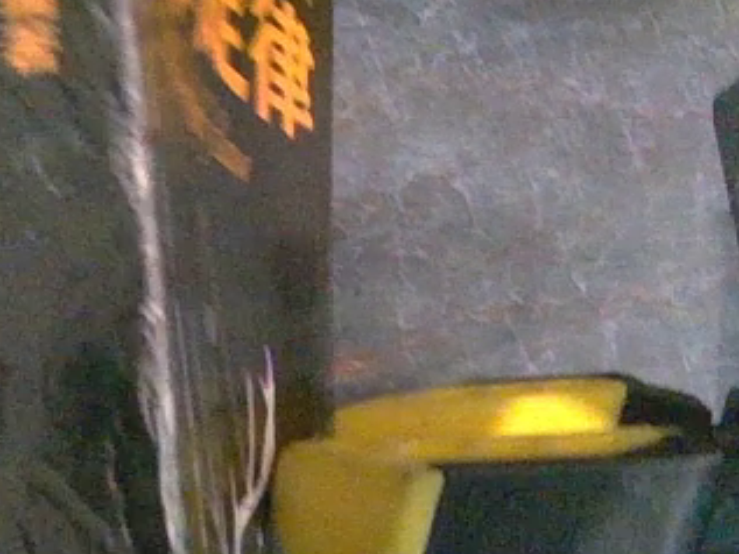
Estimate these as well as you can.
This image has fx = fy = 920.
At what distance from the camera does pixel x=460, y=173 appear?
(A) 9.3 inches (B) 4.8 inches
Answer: (A)
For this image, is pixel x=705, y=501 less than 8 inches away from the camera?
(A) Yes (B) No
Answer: (A)
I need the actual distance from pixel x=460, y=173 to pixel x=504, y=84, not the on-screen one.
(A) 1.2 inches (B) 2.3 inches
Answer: (A)
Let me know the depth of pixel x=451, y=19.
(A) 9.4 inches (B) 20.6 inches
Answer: (A)
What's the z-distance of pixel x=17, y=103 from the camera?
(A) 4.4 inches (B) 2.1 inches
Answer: (B)
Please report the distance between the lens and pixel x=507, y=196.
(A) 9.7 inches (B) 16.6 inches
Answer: (A)
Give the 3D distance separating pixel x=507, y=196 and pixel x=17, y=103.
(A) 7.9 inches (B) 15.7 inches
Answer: (A)
